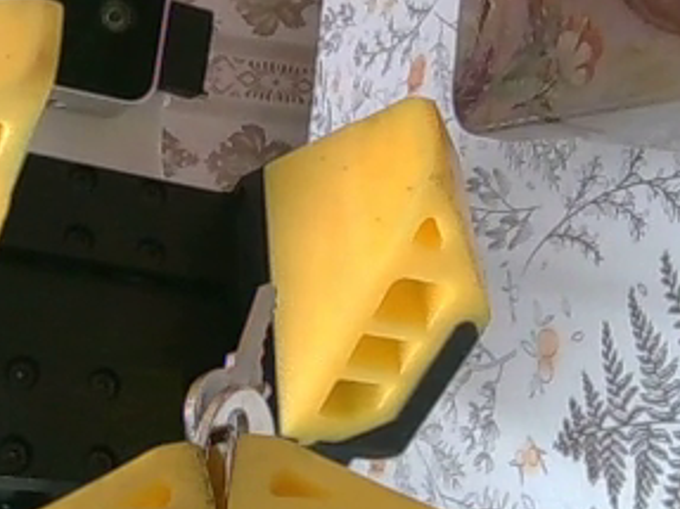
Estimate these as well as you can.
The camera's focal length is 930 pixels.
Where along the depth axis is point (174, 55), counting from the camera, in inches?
8.5in

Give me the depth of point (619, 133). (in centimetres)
21.5cm

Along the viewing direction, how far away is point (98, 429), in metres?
0.172m

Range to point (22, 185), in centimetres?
18.4cm

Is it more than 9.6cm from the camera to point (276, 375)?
yep

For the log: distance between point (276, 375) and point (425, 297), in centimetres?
3.3cm

